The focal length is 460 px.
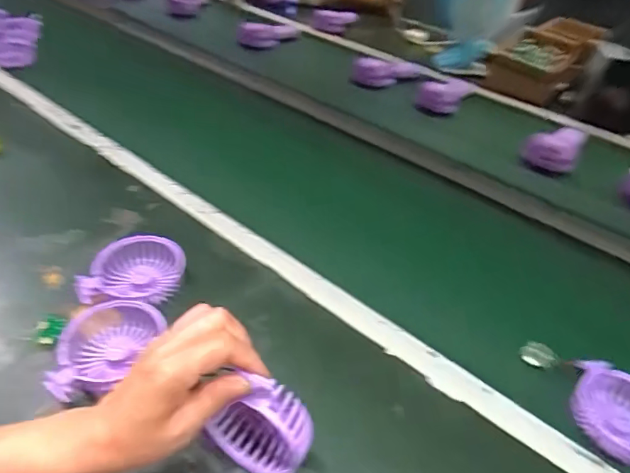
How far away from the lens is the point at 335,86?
3.711ft

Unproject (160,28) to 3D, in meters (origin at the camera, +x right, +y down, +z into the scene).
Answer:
(-0.410, -0.554, 1.217)

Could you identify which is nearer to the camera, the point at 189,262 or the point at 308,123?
the point at 189,262

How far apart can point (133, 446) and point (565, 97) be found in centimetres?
113.0

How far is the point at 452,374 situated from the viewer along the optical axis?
0.47 metres

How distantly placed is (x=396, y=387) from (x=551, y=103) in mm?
912

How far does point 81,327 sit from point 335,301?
0.876 ft

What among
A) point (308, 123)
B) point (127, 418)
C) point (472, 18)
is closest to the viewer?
point (127, 418)

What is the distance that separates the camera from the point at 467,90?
1.01 m

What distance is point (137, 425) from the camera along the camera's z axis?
301 mm

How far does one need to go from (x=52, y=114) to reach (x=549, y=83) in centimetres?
103.7

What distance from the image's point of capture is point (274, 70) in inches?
48.41

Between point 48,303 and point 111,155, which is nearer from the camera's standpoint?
point 48,303

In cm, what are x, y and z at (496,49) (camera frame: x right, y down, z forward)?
(45.7, -47.1, 115.8)

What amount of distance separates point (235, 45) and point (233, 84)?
0.12m

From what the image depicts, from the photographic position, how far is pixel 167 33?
122.7cm

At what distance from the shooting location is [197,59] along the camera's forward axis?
1.14 meters

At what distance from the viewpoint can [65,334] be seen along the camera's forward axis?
0.46 metres

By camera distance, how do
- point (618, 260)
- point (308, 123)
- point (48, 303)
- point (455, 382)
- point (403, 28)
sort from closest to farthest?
point (455, 382) < point (48, 303) < point (618, 260) < point (308, 123) < point (403, 28)

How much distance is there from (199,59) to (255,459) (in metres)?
1.01

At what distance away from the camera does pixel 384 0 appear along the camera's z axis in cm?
166.6

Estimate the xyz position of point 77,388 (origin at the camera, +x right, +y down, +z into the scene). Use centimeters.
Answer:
(-20.6, 13.3, 40.1)

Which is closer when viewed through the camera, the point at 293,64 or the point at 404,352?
the point at 404,352
